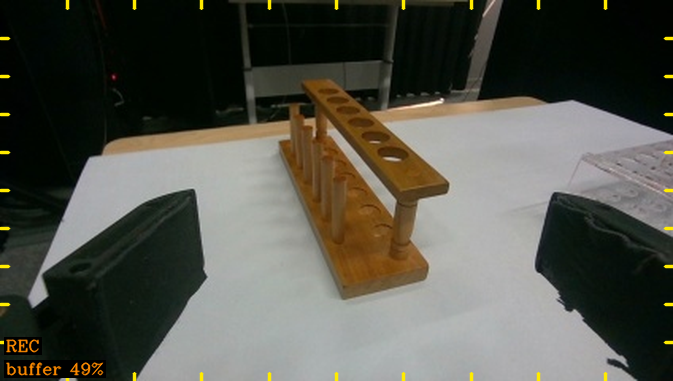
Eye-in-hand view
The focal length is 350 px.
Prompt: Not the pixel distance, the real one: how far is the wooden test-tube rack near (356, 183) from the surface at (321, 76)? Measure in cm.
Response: 160.9cm.

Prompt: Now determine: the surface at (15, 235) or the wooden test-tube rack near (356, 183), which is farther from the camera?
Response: The surface at (15, 235).

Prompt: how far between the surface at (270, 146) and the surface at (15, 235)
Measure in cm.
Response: 130.8cm.

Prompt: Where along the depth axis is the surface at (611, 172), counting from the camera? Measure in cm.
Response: 27.4cm.

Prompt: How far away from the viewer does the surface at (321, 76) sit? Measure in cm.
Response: 183.4cm.

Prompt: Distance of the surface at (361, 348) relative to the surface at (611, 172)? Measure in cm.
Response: 24.3cm.

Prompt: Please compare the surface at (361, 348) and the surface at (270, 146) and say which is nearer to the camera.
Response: The surface at (361, 348).

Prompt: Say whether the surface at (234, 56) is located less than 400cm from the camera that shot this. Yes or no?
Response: Yes.

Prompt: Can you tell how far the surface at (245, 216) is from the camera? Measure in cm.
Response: 31.6cm.

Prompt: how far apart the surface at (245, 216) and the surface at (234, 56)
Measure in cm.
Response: 199.3cm.

